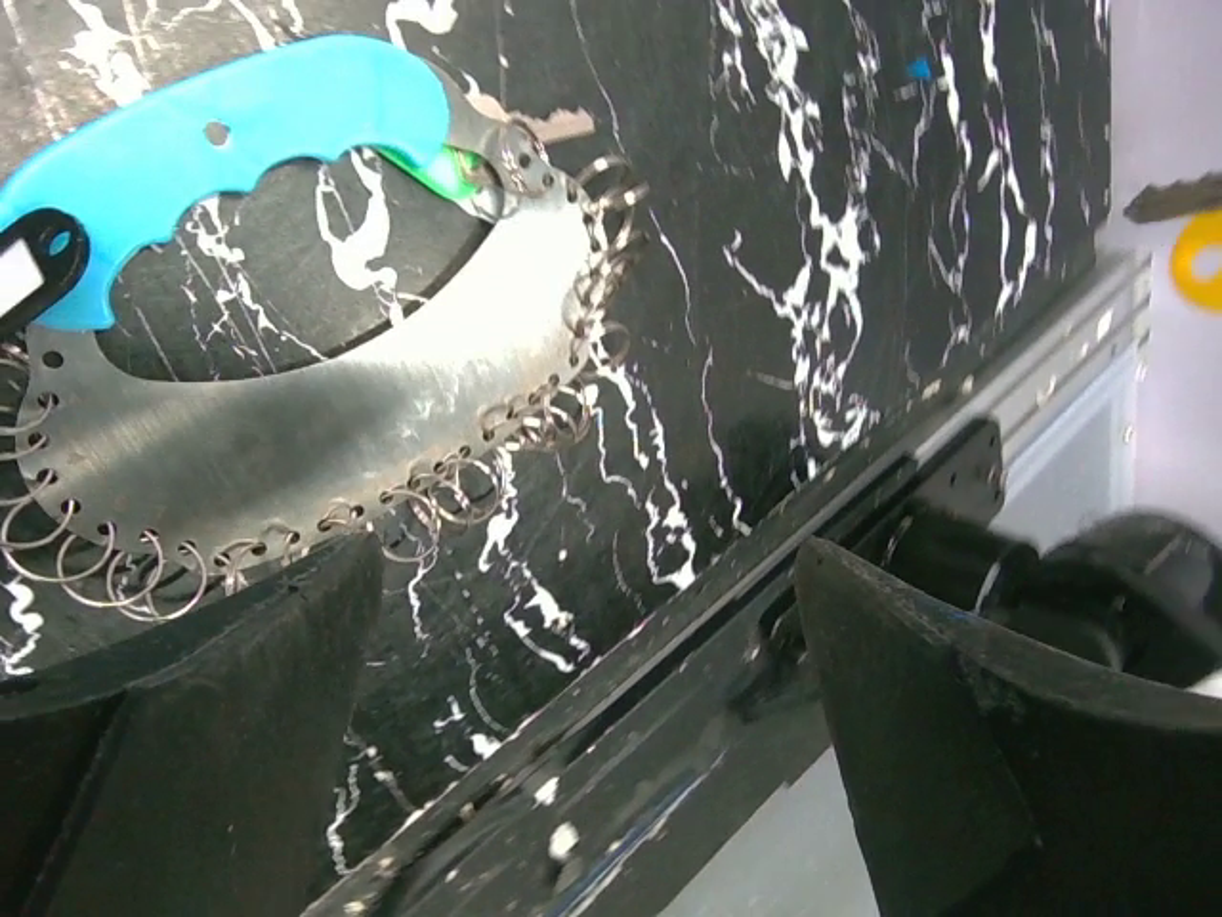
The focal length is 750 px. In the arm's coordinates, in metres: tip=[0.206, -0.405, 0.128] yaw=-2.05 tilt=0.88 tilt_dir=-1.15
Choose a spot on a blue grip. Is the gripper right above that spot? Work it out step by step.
Blue grip: pixel (316, 96)
Where the gripper would land: (391, 464)
Error right in the picture ≈ -0.019 m
Error up in the picture ≈ 0.099 m
Picture right, in the arm's axes = (cos(yaw), sin(yaw)) = (cos(-2.05), sin(-2.05)) = (-0.461, -0.887)
Picture up, in the arm's axes = (-sin(yaw), cos(yaw)) = (0.887, -0.461)
Move = error right * picture right + error up * picture up = -0.019 * (-0.461, -0.887) + 0.099 * (0.887, -0.461) = (0.097, -0.029) m
New position = tip + move = (0.206, -0.405) + (0.097, -0.029) = (0.303, -0.434) m
Distance to move = sqrt(0.097^2 + (-0.029)^2) = 0.101 m
Lined up (within 0.02 m)? 0.101 >= 0.02, so no
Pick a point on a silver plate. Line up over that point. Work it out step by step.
Silver plate: pixel (210, 467)
Where the gripper would land: (391, 464)
Error right in the picture ≈ -0.049 m
Error up in the picture ≈ 0.006 m
Picture right, in the arm's axes = (cos(yaw), sin(yaw)) = (cos(-2.05), sin(-2.05)) = (-0.461, -0.887)
Picture up, in the arm's axes = (-sin(yaw), cos(yaw)) = (0.887, -0.461)
Move = error right * picture right + error up * picture up = -0.049 * (-0.461, -0.887) + 0.006 * (0.887, -0.461) = (0.028, 0.041) m
New position = tip + move = (0.206, -0.405) + (0.028, 0.041) = (0.234, -0.364) m
Distance to move = sqrt(0.028^2 + 0.041^2) = 0.050 m
Lined up already (within 0.02 m)? 0.050 >= 0.02, so no
